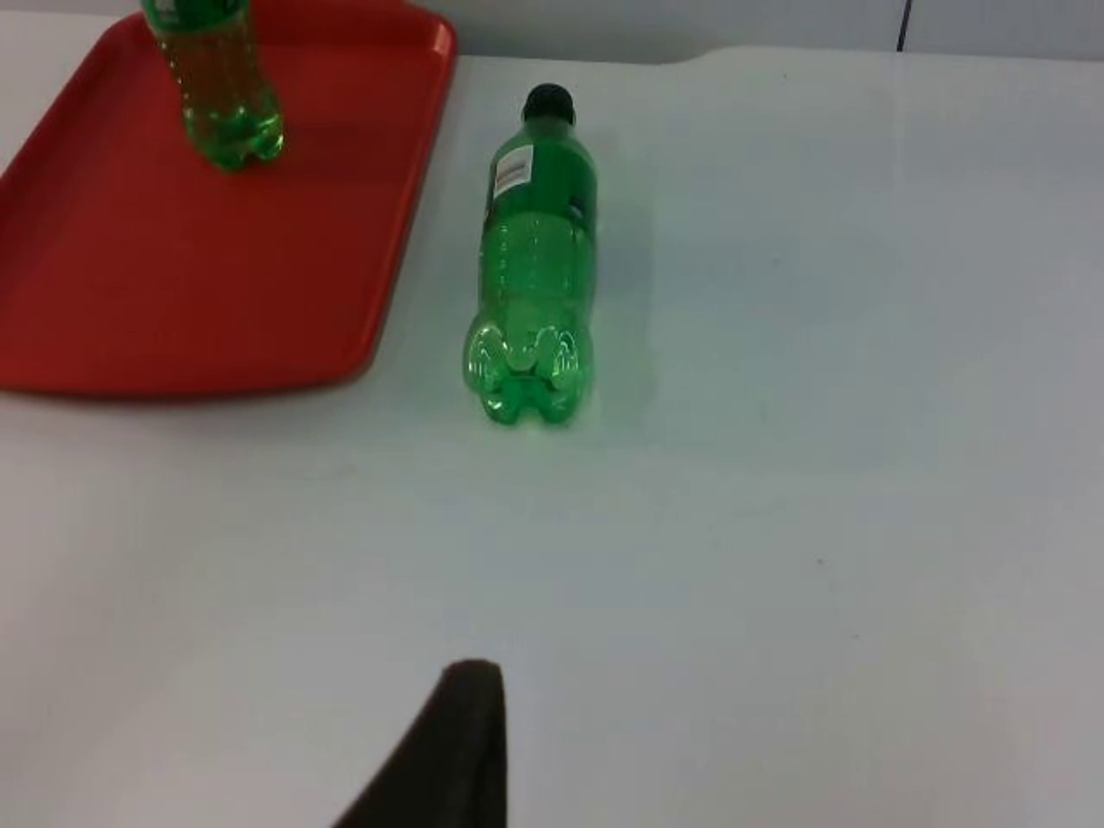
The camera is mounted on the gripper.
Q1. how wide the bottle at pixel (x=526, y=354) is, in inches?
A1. 2.3 inches

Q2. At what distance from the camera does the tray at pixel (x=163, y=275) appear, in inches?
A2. 23.4 inches

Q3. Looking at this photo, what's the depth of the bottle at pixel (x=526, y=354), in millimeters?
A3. 480 millimeters

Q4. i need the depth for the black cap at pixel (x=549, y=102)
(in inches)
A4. 24.2 inches

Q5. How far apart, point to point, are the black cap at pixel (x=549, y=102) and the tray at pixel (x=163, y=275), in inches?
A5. 9.5 inches

